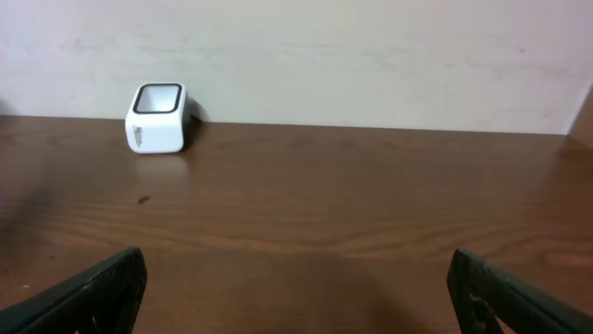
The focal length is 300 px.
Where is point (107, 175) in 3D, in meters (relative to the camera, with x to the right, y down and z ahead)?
(-0.273, 0.015, 0.437)

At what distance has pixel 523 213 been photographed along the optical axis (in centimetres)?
38.4

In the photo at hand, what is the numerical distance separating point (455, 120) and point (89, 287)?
655 mm

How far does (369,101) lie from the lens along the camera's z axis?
585mm

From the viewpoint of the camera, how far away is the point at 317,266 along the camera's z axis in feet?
1.00

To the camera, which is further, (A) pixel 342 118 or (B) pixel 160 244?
(A) pixel 342 118

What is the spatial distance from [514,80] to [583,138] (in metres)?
0.18

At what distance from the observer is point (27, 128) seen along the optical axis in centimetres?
56.6

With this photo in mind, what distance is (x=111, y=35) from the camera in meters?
0.54

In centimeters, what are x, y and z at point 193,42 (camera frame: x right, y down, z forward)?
(-18.2, -22.3, 54.2)

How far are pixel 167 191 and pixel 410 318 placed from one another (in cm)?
32.5

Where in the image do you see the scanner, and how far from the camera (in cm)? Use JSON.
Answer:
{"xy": [158, 116], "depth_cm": 47.3}

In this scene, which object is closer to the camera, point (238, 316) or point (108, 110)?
point (238, 316)

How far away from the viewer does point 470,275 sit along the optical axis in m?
0.08

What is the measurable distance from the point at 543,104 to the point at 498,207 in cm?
32.6

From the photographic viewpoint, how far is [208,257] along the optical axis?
0.31m

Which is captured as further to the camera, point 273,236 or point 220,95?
point 220,95

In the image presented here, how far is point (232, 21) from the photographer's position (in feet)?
1.71
